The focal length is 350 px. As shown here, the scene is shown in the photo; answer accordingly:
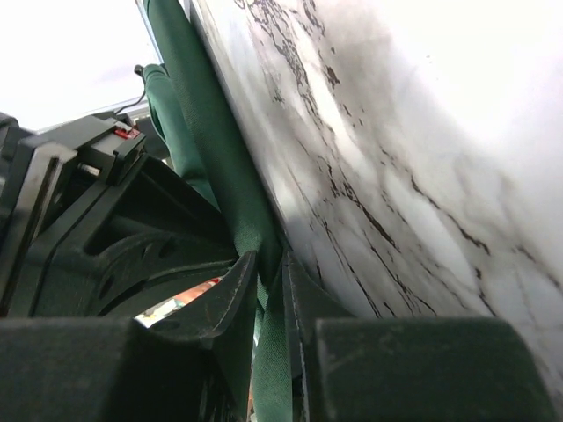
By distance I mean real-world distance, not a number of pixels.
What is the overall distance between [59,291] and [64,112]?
813 mm

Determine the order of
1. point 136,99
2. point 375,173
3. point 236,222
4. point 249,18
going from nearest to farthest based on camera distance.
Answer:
point 375,173 < point 249,18 < point 236,222 < point 136,99

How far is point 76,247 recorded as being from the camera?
0.082 meters

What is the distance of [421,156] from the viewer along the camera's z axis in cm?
5.4

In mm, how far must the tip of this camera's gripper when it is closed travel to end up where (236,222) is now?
23

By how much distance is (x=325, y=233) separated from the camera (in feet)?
0.356

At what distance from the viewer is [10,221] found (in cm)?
8.0

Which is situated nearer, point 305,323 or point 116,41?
point 305,323

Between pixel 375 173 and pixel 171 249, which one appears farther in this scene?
pixel 171 249

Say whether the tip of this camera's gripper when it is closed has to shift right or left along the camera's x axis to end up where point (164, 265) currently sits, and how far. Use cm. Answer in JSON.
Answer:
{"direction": "left", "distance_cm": 3.9}

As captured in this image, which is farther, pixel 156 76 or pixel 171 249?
pixel 156 76

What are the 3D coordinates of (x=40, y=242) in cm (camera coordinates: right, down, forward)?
(-5.6, 0.7, 7.9)

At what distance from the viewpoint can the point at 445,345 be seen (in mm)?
32

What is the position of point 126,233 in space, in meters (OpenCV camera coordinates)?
(-0.052, 0.007, 0.113)

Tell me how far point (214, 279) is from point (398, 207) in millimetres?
120

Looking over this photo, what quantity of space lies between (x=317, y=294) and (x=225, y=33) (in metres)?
0.105

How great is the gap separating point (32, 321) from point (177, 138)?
0.564 ft

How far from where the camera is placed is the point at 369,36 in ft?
0.180

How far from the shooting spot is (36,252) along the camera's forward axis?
7.8 cm

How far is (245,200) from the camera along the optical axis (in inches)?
6.20

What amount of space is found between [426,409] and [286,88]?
0.278ft

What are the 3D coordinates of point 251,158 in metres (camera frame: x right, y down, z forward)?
(-0.016, -0.026, 0.169)

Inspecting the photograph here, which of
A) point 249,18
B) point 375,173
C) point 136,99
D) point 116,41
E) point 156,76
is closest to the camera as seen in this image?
point 375,173

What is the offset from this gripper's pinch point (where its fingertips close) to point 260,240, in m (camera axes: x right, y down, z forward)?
(-0.004, -0.007, 0.003)

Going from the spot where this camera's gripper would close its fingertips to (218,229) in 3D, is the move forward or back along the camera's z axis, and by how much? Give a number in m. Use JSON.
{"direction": "forward", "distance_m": 0.024}

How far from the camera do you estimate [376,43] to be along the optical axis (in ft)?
0.177

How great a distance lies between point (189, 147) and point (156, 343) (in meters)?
0.163
